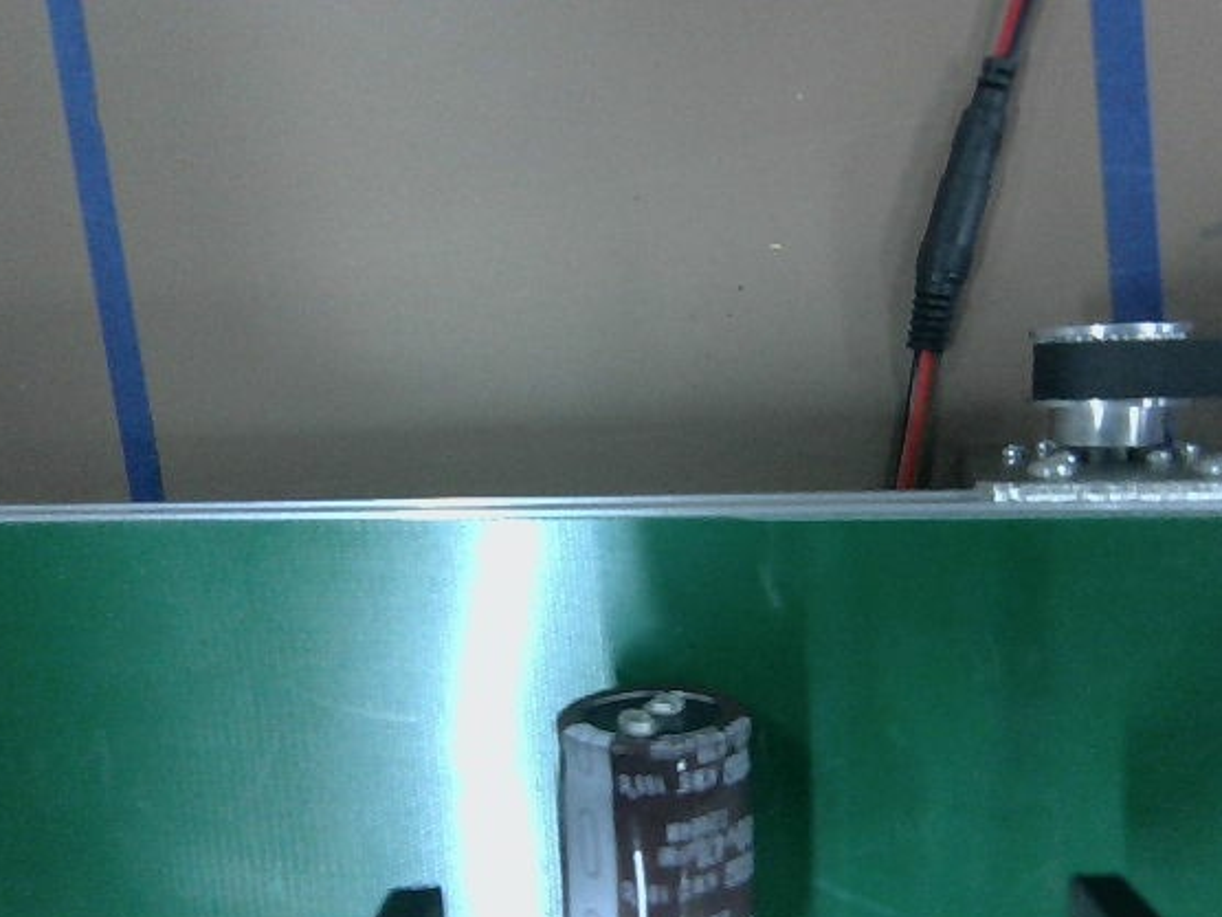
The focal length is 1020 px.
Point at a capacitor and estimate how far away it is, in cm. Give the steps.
Location: (656, 761)
Edge pixels: (564, 874), (753, 870)
Apparent span = sqrt((753 - 564)**2 + (874 - 870)**2) = 189 px
Real span ~ 3.0 cm
Depth = focal length * real span / apparent span = 1020 * 3.0 / 189 = 16.2 cm
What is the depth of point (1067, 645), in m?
0.160
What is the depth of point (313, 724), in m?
0.193
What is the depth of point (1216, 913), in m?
0.162
